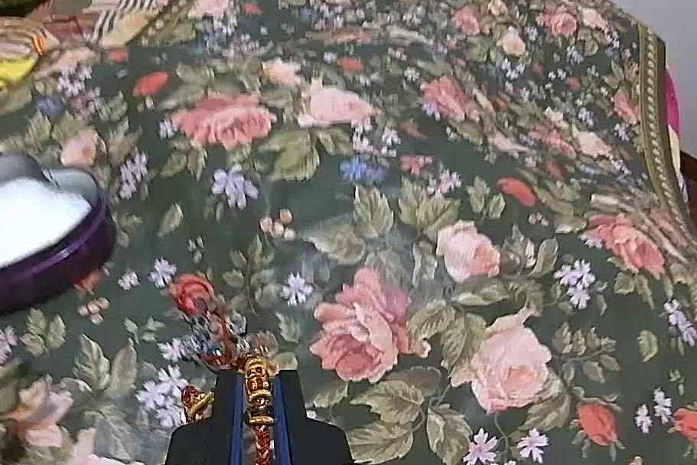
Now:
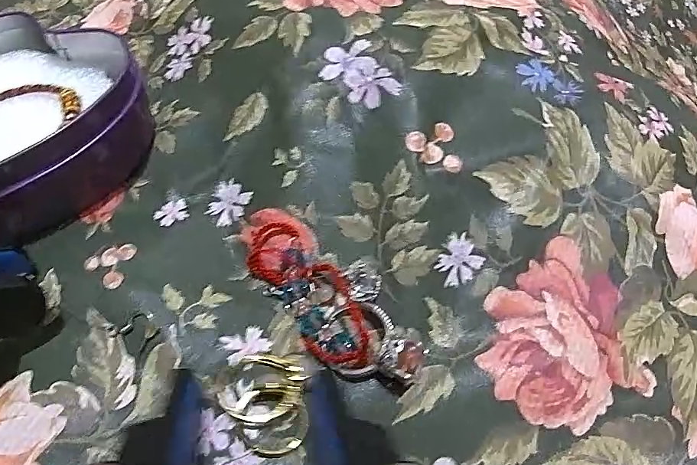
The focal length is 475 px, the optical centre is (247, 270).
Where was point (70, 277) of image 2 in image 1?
[70, 320]
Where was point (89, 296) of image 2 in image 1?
[81, 328]
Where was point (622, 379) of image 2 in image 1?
[406, 349]
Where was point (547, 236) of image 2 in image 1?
[355, 269]
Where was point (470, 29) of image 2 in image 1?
[310, 145]
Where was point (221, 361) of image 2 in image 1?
[159, 356]
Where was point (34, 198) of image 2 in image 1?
[46, 274]
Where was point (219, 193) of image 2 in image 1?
[156, 267]
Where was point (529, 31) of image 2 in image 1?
[359, 135]
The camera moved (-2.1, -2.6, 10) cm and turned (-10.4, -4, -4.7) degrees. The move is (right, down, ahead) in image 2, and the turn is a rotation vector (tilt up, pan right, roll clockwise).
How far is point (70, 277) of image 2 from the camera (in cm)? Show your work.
Same point in image 1: (70, 320)
Lens distortion: too large to triangulate
Depth by eye ≈ 14.0 cm
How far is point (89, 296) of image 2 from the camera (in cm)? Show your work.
Same point in image 1: (81, 328)
Lens distortion: too large to triangulate
Depth by eye ≈ 13.6 cm
